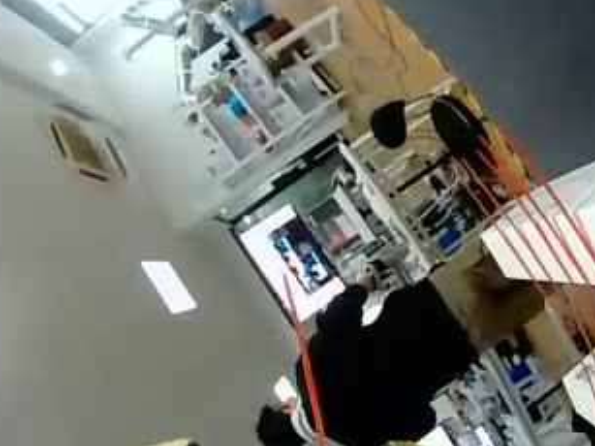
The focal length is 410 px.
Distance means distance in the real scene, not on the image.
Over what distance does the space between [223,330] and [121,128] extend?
9.845 feet

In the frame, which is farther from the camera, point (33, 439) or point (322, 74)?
point (322, 74)

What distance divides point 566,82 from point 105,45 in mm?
6383

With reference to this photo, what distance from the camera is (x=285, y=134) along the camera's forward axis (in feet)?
14.837

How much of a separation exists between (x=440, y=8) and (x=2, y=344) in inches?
86.63

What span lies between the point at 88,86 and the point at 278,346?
4.506m

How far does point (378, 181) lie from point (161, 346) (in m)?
2.183

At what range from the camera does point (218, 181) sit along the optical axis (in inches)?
182.96

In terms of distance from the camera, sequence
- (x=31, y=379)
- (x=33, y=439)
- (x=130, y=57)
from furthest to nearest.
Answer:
(x=130, y=57)
(x=31, y=379)
(x=33, y=439)

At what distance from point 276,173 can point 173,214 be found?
1.388 metres

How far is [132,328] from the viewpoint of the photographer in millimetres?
2820

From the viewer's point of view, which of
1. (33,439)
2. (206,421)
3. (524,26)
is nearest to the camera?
(524,26)

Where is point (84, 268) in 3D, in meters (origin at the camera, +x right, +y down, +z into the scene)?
(-1.573, 0.302, 2.715)

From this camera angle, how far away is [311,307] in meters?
2.322

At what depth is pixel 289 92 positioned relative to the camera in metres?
4.602

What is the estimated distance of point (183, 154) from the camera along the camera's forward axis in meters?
4.955

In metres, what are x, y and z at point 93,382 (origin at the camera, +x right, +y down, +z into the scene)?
(-1.207, 0.914, 2.059)

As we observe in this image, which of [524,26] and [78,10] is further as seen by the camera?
[78,10]

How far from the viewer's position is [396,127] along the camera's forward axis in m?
1.534

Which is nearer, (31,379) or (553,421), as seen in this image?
(31,379)

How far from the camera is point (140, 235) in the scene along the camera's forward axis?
3910 mm

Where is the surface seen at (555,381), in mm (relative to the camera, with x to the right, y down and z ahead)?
(2476, 1422, 3110)

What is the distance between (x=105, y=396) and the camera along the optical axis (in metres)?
2.068
